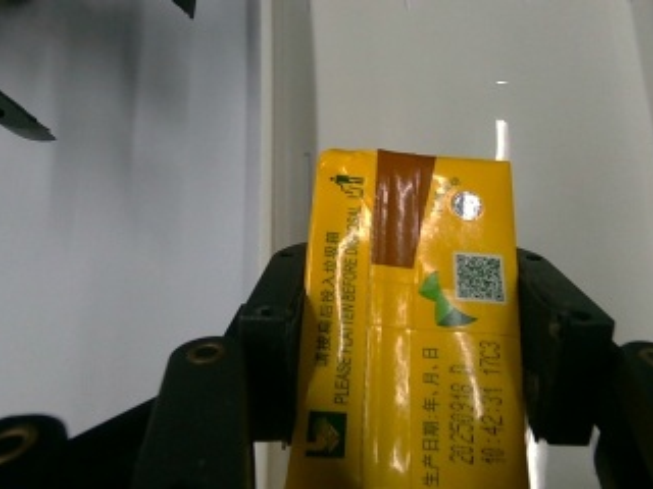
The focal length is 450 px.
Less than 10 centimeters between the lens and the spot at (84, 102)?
no
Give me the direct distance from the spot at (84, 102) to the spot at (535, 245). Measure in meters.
0.241
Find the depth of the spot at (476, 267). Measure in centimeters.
8.5
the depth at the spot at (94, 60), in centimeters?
24.9
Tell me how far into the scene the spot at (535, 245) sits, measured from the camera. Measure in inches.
7.9
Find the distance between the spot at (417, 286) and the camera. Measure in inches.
3.3
